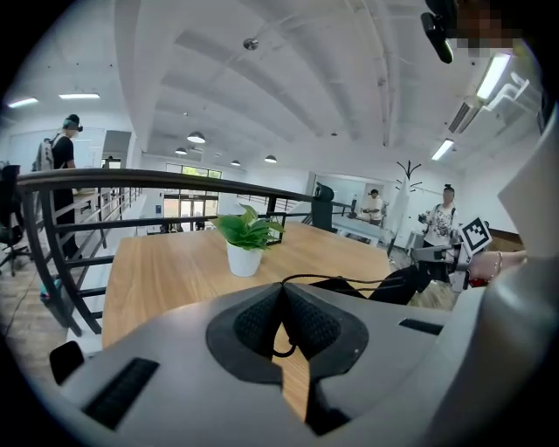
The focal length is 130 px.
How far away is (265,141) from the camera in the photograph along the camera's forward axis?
554.8cm

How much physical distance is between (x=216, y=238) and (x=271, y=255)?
0.828 ft

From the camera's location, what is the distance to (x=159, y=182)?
0.455 metres

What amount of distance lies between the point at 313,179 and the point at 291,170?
1097 mm

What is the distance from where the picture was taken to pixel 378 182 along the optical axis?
13.249ft

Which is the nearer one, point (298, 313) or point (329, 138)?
point (298, 313)

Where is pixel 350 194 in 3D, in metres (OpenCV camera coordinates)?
(2.750, -1.015, 4.694)

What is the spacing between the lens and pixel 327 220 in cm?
133.5

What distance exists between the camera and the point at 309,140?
196.86 inches

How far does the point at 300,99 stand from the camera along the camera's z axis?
2861 millimetres

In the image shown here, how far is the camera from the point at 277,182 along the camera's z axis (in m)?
6.150

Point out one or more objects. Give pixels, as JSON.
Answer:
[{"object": "bag", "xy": [397, 286]}]

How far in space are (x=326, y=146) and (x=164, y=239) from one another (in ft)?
18.917

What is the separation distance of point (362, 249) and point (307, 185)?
199.31 inches

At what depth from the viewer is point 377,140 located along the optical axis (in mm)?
3621

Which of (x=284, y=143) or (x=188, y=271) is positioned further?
(x=284, y=143)

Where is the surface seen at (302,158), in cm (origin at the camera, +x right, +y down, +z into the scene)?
(99.7, -269.2, 535.9)
